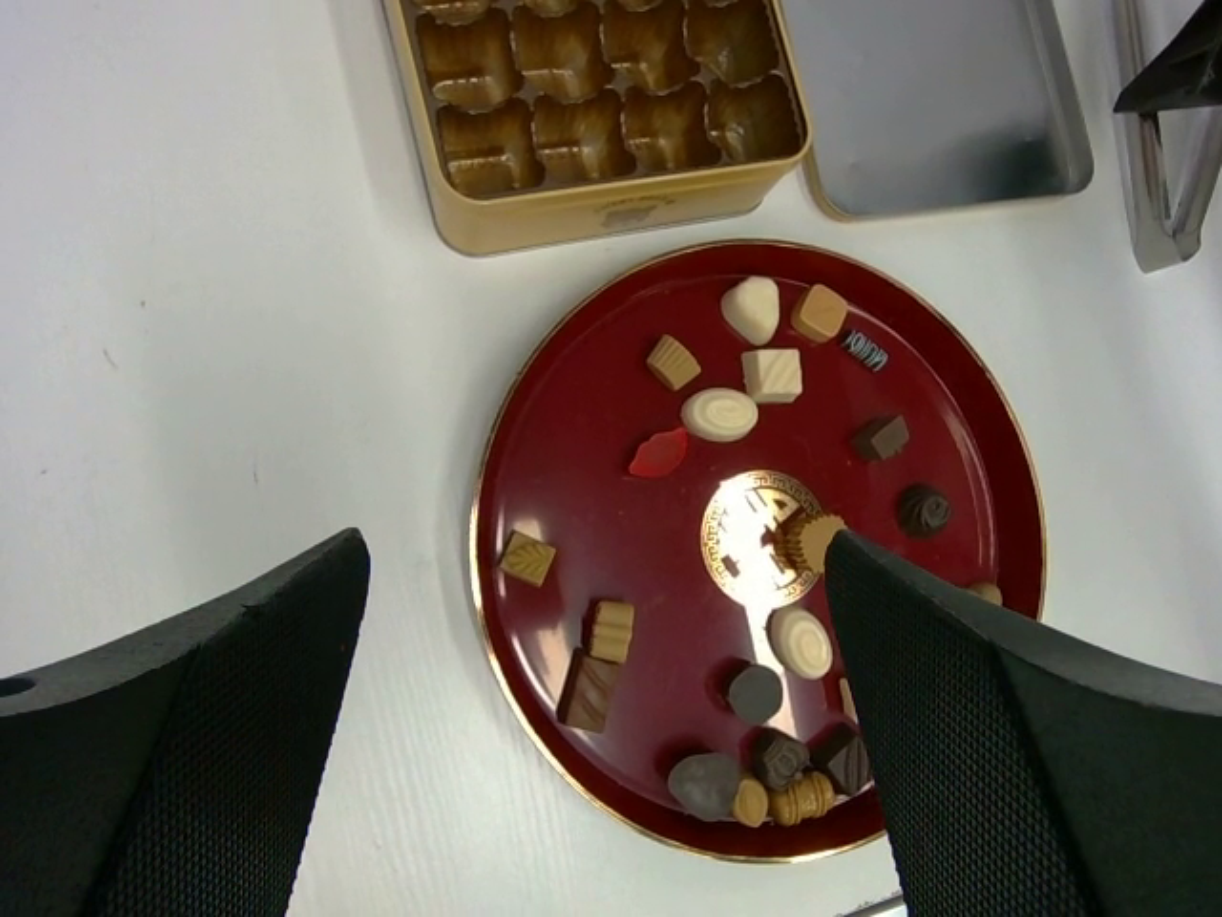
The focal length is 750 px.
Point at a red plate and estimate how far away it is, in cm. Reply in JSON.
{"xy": [579, 411], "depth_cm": 36.8}
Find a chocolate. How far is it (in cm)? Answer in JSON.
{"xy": [923, 507], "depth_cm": 39.0}
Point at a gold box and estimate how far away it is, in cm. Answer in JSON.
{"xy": [575, 119], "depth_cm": 36.4}
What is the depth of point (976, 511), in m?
0.415
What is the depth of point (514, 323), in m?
0.371
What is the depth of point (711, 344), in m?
0.389
